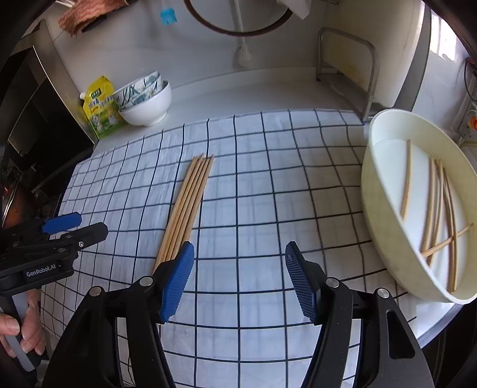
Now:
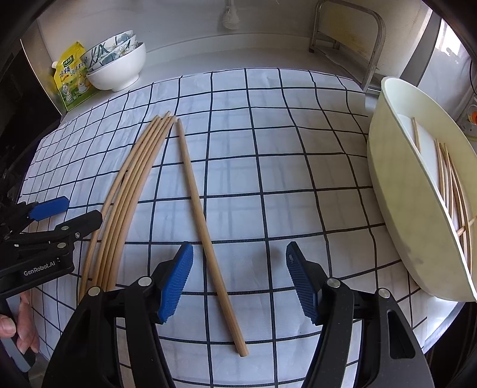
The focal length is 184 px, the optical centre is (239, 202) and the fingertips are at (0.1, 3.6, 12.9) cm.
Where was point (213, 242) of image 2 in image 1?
[239, 258]
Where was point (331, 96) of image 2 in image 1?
[334, 133]
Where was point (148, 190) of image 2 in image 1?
[196, 220]
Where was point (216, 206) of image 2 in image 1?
[246, 232]
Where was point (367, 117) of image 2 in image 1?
[364, 147]
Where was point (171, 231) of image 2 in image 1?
[213, 251]
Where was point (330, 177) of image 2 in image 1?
[328, 207]
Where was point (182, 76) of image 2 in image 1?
[209, 119]
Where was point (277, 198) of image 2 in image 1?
[288, 225]
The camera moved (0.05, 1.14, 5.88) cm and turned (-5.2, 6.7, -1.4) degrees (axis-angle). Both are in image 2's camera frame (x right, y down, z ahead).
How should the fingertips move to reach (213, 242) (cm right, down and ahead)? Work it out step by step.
Same point in image 1: (239, 258)
Lens distortion: small
With the camera's turn undone = (239, 258) rotated by (5.2, -6.7, 1.4) degrees = (216, 240)
Disparity in x = 216 − 213 = 3 px, too small to triangulate
Estimated depth ≈ 12.8 cm
Right of the camera = (x − centre x) × depth / focal length = (213 − 239) × 12.8 / 184 = -1.8 cm
Down from the camera = (y − centre y) × depth / focal length = (242 − 202) × 12.8 / 184 = 2.8 cm
From the fingertips = (right, down, depth) − fingertips = (-1.8, 2.8, 12.8) − (0.1, 3.6, 12.9) = (-1.9, -0.8, -0.1) cm
Would the fingertips close on that exact spot? yes
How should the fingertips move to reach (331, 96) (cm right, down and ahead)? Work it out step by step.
Same point in image 1: (334, 133)
Lens distortion: too large to triangulate
Estimated depth ≈ 18.6 cm
Right of the camera ≈ 11.9 cm
Down from the camera ≈ -13.7 cm
From the fingertips = (right, down, depth) − fingertips = (11.9, -13.7, 18.6) − (0.1, 3.6, 12.9) = (11.8, -17.3, 5.7) cm
Would the fingertips close on that exact spot? no
